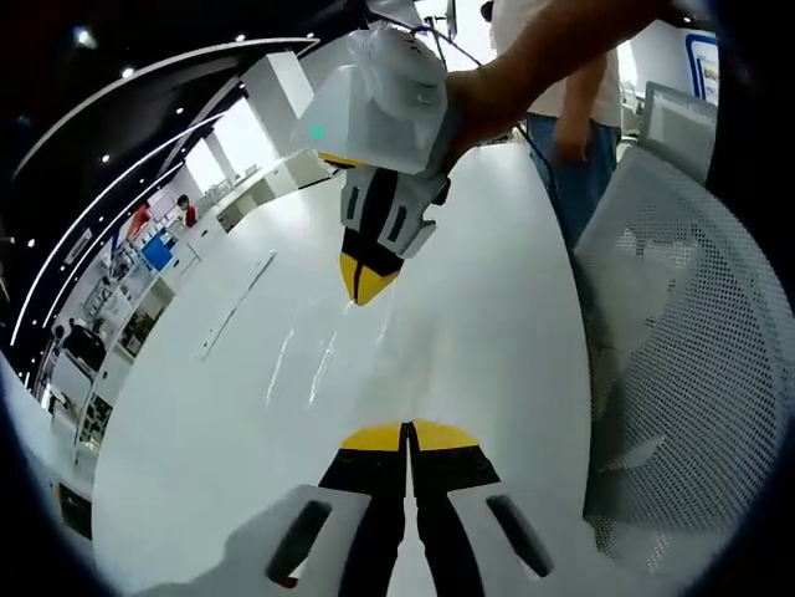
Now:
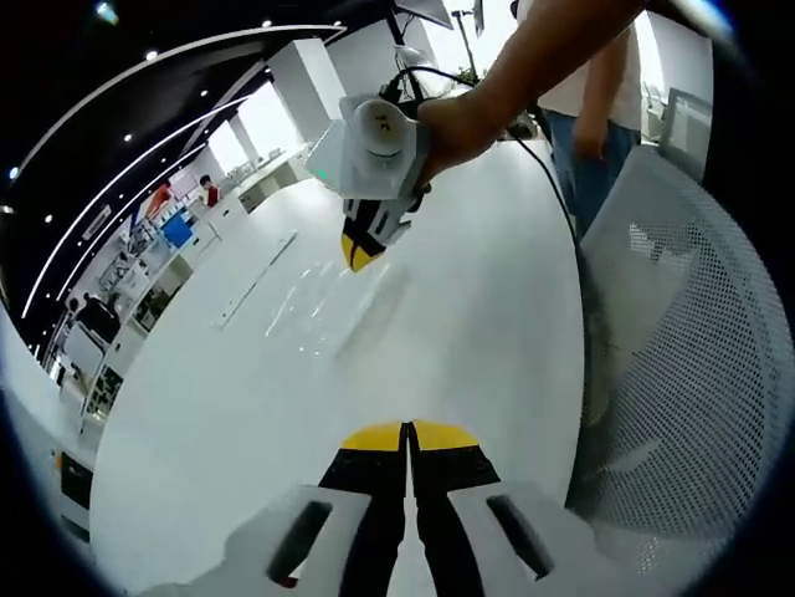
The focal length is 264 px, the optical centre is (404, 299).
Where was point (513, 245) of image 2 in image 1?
[505, 252]
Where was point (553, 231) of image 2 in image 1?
[546, 236]
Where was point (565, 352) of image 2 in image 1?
[571, 361]
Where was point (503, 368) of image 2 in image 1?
[509, 384]
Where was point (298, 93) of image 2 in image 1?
[273, 109]
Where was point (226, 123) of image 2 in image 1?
[202, 141]
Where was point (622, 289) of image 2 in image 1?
[623, 290]
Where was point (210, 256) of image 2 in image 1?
[191, 278]
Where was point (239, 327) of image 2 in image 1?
[223, 354]
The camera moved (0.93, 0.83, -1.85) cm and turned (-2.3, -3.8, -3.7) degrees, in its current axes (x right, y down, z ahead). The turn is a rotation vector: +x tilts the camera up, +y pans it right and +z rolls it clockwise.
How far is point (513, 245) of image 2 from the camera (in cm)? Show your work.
Same point in image 1: (505, 252)
Lens distortion: too large to triangulate
Depth ≈ 33.3 cm
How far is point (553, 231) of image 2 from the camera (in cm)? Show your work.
Same point in image 1: (546, 236)
Lens distortion: too large to triangulate
Depth ≈ 32.6 cm
